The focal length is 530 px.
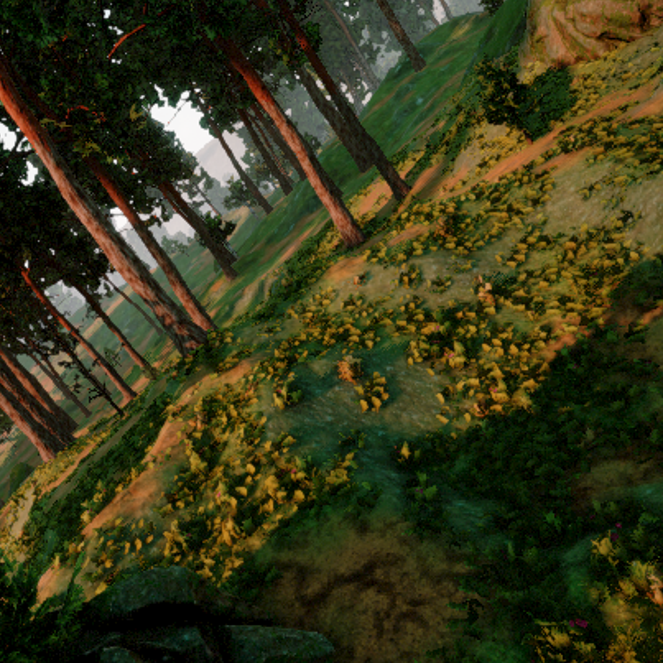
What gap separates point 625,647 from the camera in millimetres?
6081

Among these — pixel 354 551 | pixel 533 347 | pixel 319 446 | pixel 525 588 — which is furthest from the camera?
pixel 533 347

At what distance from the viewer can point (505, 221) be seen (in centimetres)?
1575

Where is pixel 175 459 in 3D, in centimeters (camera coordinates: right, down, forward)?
(-373, 300, 1223)

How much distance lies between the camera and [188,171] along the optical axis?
57636 mm

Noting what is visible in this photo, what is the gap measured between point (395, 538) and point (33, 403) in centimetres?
2641

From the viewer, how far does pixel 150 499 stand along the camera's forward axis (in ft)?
37.2

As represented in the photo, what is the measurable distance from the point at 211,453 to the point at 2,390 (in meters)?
15.7

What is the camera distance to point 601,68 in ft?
66.3

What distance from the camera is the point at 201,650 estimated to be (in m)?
5.67

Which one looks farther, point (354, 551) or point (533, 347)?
point (533, 347)

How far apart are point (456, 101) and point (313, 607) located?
32229mm

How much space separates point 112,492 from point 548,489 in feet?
30.9

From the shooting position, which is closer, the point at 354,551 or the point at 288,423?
the point at 354,551

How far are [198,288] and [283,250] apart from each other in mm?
25356

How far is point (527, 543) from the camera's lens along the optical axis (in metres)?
8.33

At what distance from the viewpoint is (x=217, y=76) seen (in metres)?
36.8

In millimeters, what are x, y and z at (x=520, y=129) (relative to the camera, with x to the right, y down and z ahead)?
(6539, -7200, 19262)

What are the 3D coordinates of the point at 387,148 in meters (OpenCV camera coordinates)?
(4.47, -15.42, 44.33)

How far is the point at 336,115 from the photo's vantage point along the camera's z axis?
42850 mm

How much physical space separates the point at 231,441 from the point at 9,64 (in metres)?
21.6

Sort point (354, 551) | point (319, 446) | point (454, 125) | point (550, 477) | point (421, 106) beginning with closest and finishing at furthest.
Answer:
point (354, 551)
point (550, 477)
point (319, 446)
point (454, 125)
point (421, 106)

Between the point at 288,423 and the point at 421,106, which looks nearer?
the point at 288,423
